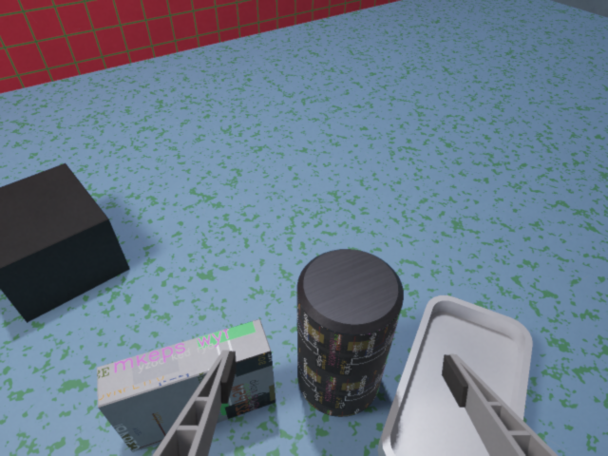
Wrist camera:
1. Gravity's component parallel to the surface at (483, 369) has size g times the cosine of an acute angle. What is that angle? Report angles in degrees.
About 90 degrees
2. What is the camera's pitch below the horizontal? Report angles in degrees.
About 44 degrees
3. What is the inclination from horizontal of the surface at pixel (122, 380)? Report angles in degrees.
About 0 degrees
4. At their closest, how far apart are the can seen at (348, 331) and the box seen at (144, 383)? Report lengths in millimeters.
About 20 millimetres
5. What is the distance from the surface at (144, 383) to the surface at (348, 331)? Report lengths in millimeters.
About 130 millimetres
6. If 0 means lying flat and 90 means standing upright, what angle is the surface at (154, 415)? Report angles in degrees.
About 90 degrees
